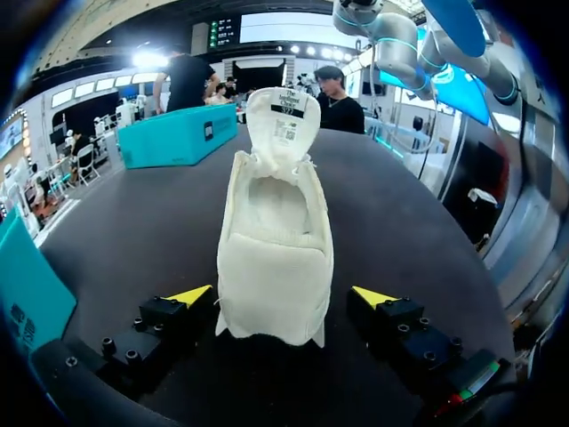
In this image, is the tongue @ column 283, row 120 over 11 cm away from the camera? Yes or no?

yes

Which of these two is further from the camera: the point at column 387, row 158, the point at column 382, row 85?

the point at column 382, row 85

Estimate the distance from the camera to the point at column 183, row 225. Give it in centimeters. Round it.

25 cm

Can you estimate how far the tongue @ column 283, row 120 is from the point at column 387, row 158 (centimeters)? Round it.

58 cm

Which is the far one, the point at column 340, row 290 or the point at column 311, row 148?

the point at column 311, row 148

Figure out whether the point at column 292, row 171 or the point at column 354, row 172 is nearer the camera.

the point at column 292, row 171

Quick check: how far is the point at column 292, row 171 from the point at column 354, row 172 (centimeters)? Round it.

32 cm

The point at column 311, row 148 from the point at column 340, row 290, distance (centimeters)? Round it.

51 cm

